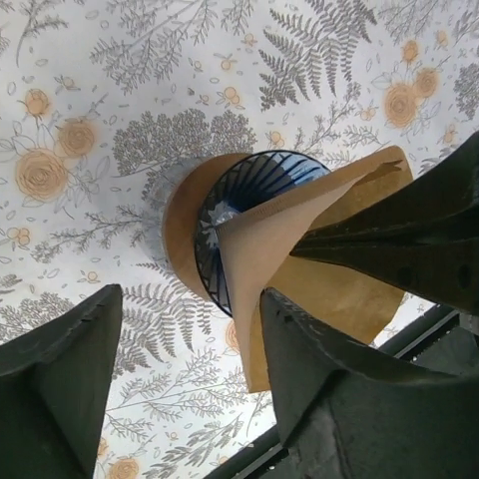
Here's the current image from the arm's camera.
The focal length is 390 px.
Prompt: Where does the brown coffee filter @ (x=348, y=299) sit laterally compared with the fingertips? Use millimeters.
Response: Right 78 mm

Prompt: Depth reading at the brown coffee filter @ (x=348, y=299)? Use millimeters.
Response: 192 mm

